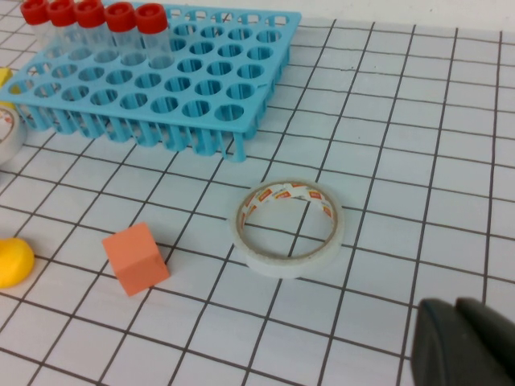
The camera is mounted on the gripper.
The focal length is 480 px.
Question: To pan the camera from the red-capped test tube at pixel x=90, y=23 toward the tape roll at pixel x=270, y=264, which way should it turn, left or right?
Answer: right

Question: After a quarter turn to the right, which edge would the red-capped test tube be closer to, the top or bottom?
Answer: top

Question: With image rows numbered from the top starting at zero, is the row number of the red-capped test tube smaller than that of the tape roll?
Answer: yes

